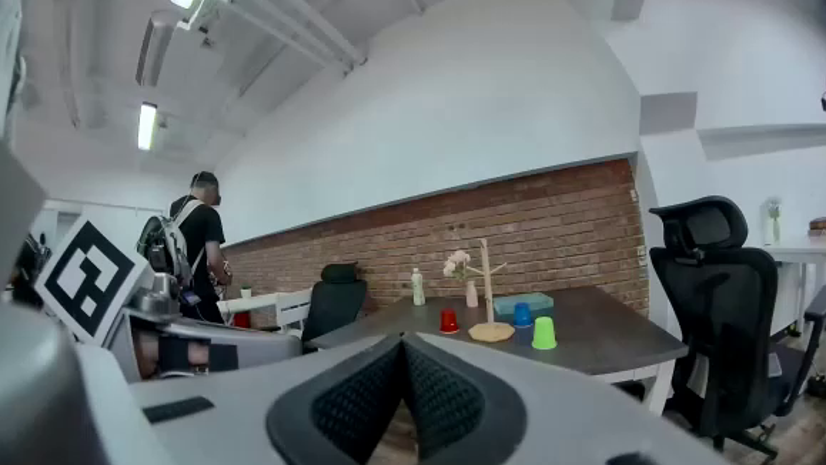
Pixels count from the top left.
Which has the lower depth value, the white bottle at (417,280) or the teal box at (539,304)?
the teal box
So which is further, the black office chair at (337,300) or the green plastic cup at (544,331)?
the black office chair
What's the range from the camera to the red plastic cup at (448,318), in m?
0.770m
